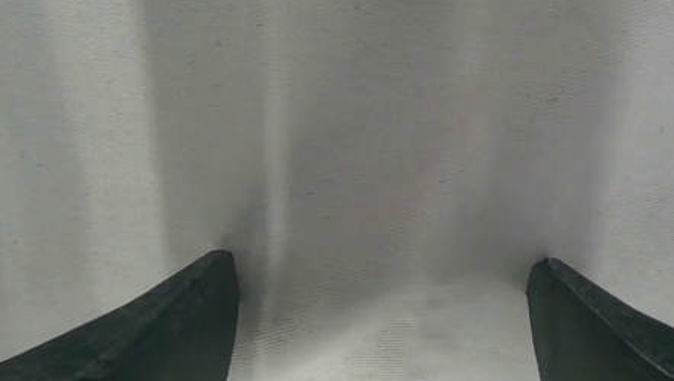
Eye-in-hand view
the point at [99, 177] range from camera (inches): 6
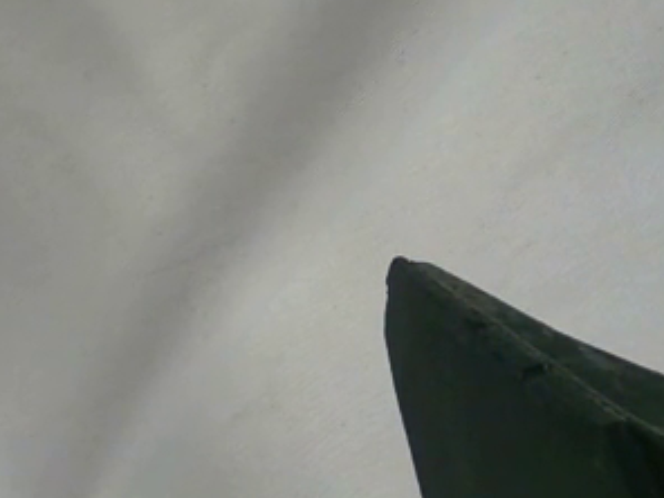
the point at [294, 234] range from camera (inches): 9
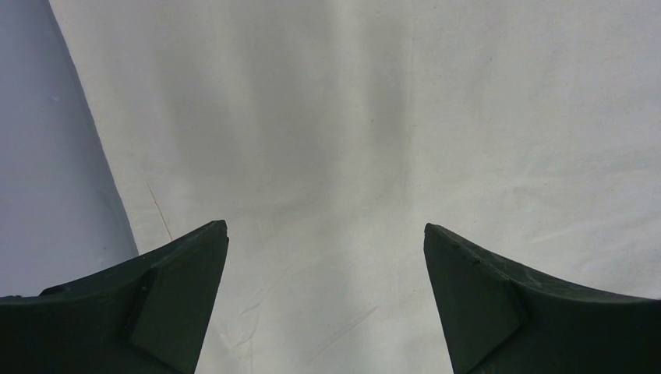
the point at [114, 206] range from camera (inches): 10
